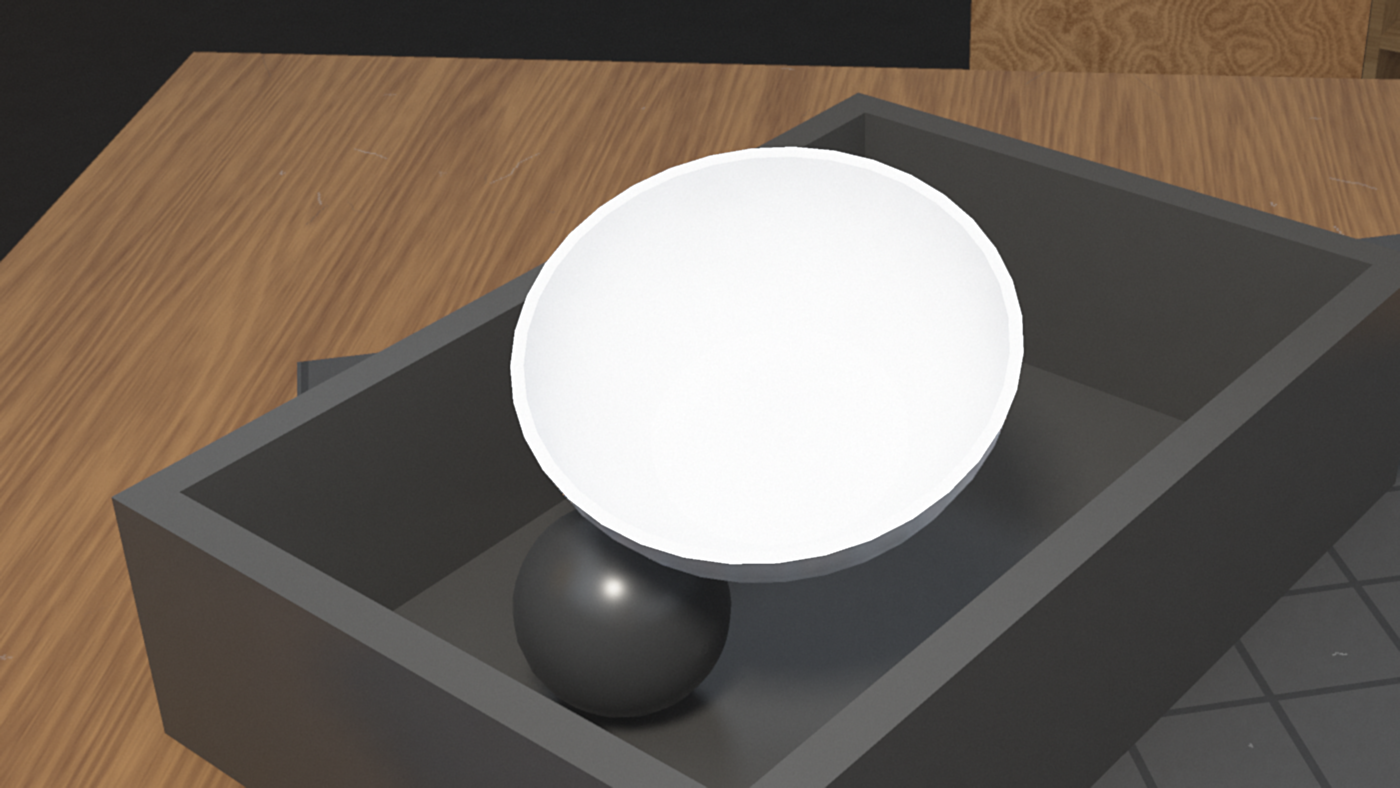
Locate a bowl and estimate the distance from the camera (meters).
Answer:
[768, 362], 0.556 meters

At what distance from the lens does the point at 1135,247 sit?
0.639 metres

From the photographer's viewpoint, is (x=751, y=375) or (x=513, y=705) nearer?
(x=513, y=705)

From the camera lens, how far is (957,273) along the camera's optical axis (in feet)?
1.741

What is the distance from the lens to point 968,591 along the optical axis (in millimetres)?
586

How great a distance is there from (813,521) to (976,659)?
0.086m

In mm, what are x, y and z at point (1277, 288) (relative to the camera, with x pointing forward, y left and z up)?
(612, -168, 31)

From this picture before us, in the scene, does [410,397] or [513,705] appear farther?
[410,397]

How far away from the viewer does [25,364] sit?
2.369 ft

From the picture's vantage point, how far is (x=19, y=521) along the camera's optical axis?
2.102 feet

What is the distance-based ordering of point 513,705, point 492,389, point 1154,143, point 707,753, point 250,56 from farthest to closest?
point 250,56 → point 1154,143 → point 492,389 → point 707,753 → point 513,705

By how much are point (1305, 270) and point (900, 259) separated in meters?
0.134

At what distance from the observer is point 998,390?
505mm

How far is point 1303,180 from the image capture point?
801mm

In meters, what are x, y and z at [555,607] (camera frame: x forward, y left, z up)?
(0.517, 0.035, -0.052)

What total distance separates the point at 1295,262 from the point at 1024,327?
0.340 feet

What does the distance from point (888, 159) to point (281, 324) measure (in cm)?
22.0

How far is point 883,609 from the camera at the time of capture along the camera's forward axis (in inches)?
22.86
